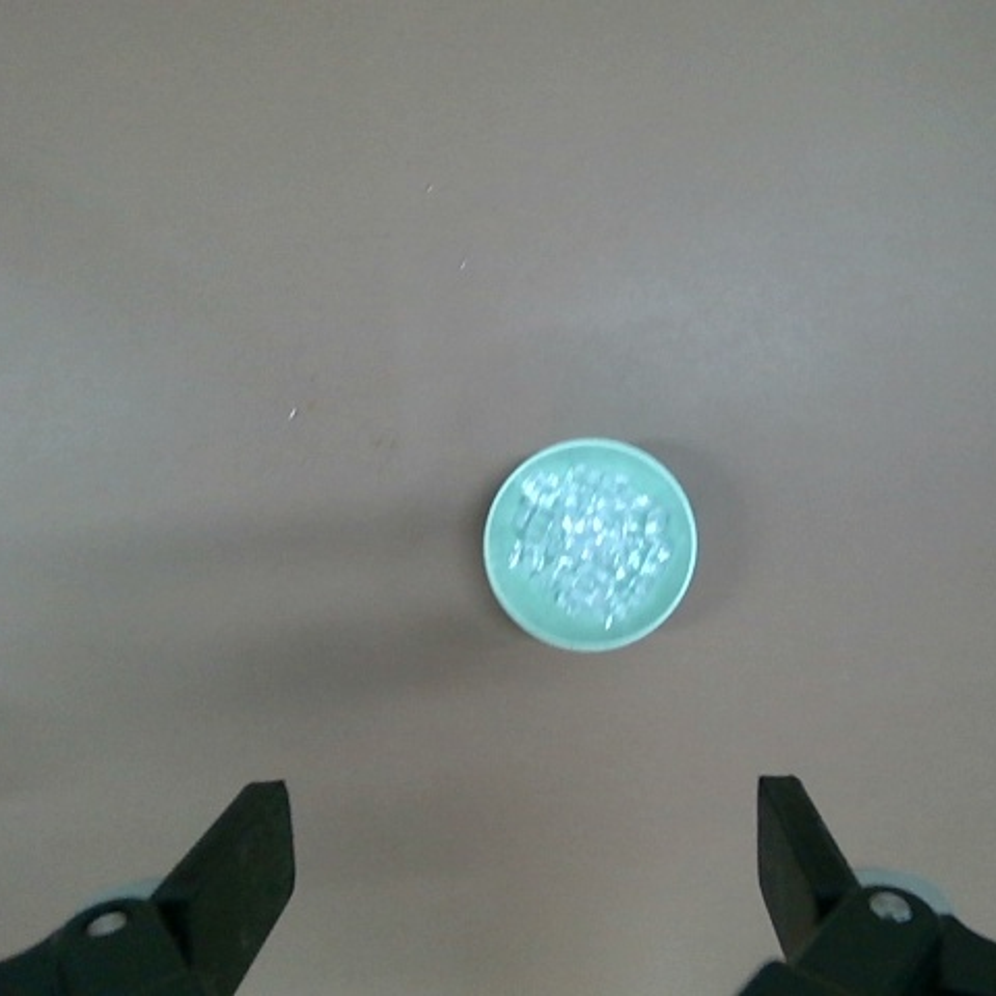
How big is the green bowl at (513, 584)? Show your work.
Real size ≈ 13.9 cm
Opposite edges: (514, 621), (666, 469)
Size in the image = √((666 − 514)² + (621 − 469)²) = 215 px
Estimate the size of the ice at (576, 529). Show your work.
Real size ≈ 11.2 cm
Opposite edges: (521, 486), (653, 590)
Size in the image = √((653 − 521)² + (590 − 486)²) = 168 px
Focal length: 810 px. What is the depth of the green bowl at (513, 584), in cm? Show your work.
Depth = focal length × real size / size in the image = 810 × 13.9 / 215 = 52.4 cm
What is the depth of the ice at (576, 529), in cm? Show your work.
Depth = focal length × real size / size in the image = 810 × 11.2 / 168 = 54.0 cm
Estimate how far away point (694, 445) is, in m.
0.554
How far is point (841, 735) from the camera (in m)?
0.576
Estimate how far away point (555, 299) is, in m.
0.544
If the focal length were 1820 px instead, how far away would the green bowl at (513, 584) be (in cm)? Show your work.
Depth = focal length × real size / size in the image = 1820 × 13.9 / 215 = 117.7 cm
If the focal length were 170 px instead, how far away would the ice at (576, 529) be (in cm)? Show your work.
Depth = focal length × real size / size in the image = 170 × 11.2 / 168 = 11.3 cm
